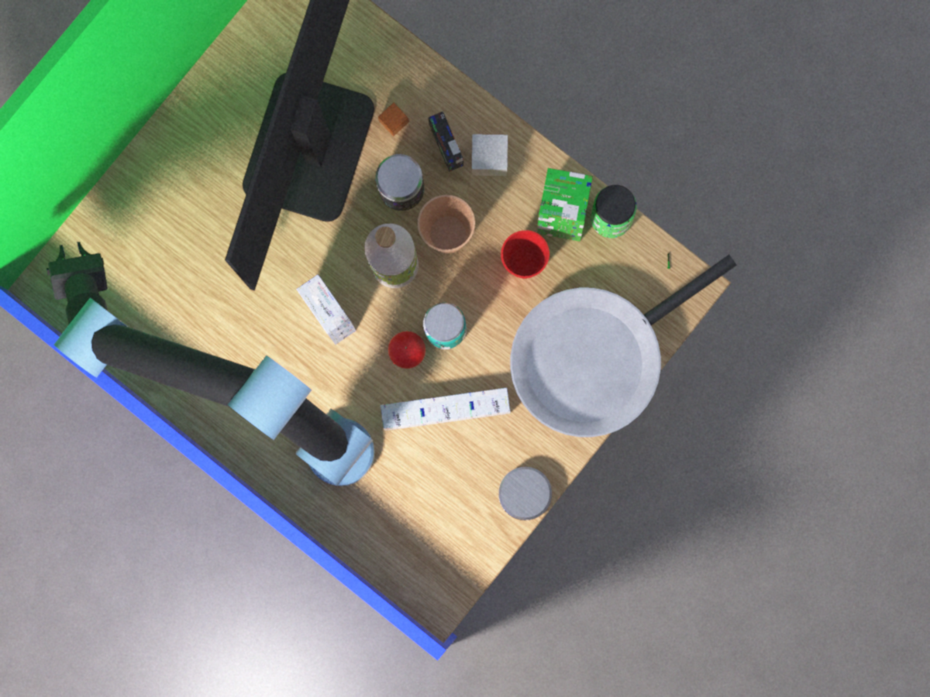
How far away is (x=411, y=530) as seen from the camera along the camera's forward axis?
139.74 inches

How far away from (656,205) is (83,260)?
1.295 metres

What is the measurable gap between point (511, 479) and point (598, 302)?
12.56 inches

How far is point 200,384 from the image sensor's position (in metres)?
3.159

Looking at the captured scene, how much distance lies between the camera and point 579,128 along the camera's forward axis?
14.097ft

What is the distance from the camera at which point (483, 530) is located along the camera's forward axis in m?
3.547

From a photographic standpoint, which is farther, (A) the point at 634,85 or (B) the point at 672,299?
(A) the point at 634,85

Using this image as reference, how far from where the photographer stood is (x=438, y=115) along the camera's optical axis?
3.549 m

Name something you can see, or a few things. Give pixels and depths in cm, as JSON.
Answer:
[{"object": "box", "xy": [564, 204], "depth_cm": 340.1}, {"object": "can", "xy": [525, 493], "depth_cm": 351.7}]

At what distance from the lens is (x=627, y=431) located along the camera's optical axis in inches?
166.67

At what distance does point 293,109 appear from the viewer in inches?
130.56

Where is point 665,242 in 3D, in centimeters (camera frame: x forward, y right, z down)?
(359.1, 32.5, -17.2)

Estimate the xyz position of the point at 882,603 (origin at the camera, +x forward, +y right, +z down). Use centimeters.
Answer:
(419.1, 79.0, 48.3)

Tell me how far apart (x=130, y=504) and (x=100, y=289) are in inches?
35.35

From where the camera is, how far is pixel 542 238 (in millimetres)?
3503

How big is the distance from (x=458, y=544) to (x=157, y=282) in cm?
64.8

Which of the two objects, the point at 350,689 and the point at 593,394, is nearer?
the point at 593,394

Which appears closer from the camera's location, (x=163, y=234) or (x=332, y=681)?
(x=163, y=234)
